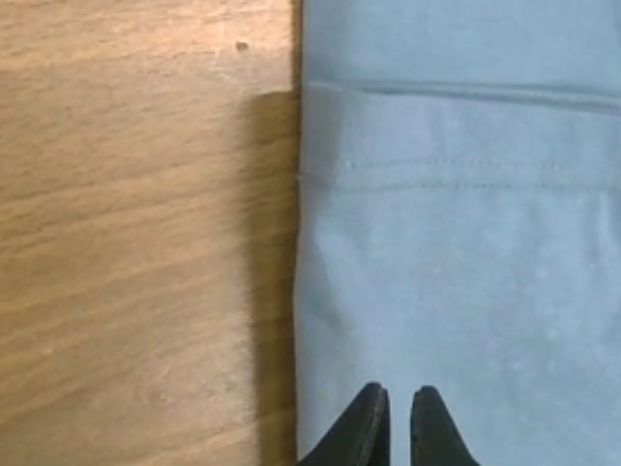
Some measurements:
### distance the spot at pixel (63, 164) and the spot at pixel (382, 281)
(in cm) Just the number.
8.4

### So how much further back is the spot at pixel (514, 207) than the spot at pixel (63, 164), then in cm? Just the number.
4.7

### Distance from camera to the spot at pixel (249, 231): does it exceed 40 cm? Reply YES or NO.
NO.

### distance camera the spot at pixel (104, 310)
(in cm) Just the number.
21.2

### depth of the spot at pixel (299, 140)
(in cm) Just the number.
22.9

